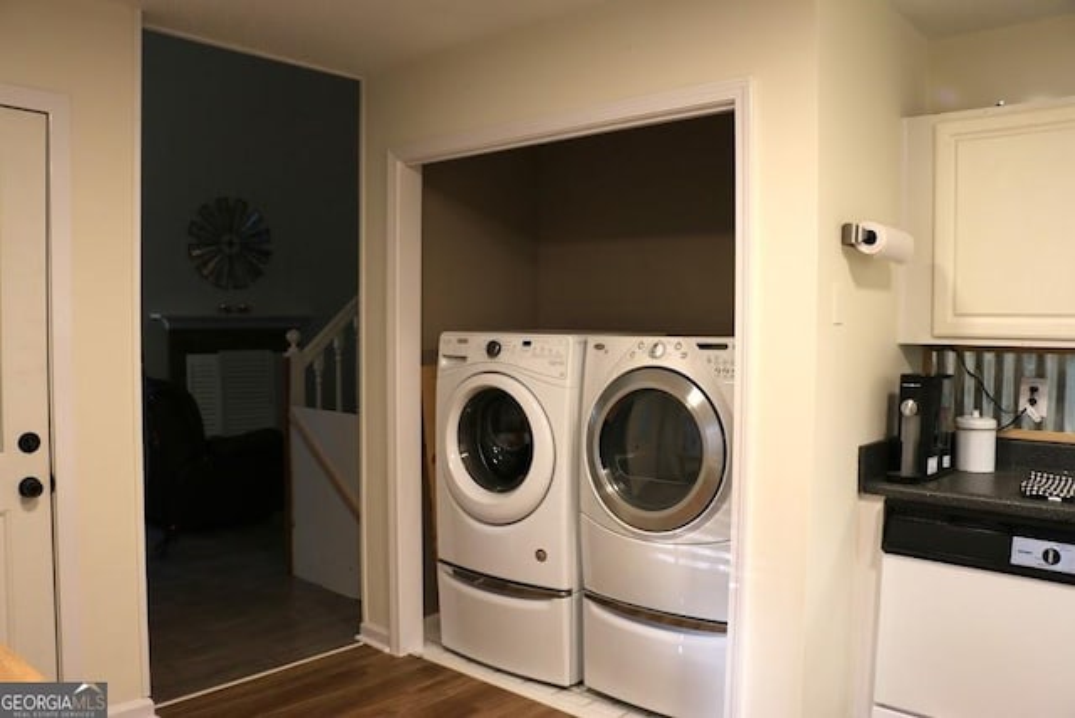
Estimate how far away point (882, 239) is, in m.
2.535
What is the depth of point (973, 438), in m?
2.875
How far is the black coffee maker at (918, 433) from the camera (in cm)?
269.8
